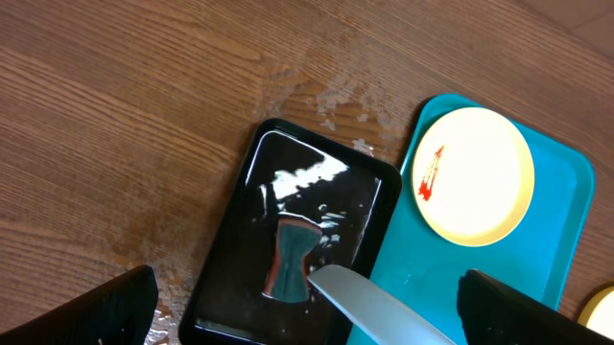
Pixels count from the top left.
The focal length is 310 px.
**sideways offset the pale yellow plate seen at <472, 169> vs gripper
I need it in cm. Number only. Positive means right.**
23.2

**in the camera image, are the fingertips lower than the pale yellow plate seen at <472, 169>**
yes

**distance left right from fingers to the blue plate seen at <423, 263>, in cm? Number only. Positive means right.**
15.8

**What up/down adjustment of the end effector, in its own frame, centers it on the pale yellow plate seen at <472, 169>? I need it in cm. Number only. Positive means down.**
11.5

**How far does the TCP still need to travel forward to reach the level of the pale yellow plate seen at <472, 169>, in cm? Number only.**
32.6

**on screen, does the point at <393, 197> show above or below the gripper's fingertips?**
above

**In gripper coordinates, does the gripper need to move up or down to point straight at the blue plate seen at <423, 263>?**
down

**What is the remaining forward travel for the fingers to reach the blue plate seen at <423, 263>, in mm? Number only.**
257

